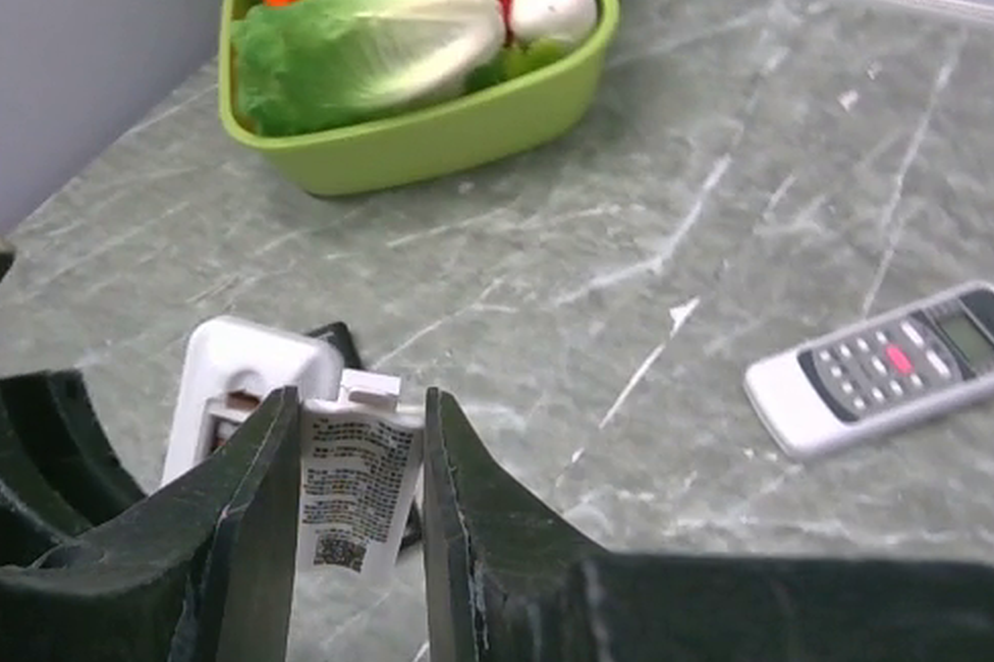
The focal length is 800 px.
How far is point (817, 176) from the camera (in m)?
0.485
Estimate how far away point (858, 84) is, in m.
0.516
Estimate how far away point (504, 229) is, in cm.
52.9
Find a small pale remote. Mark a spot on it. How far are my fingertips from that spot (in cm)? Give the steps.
Where the fingertips would meet: pixel (363, 411), depth ≈ 14.9 cm
Small pale remote: pixel (950, 351), depth ≈ 38.5 cm
Forward = object depth - fingertip depth = 38.5 - 14.9 = 23.6 cm
Right of the fingertips ≈ 27.7 cm
Down from the fingertips ≈ 0.1 cm
Total distance = √(forward² + right² + down²) = √(23.6² + 27.7² + 0.1²) = 36.4 cm
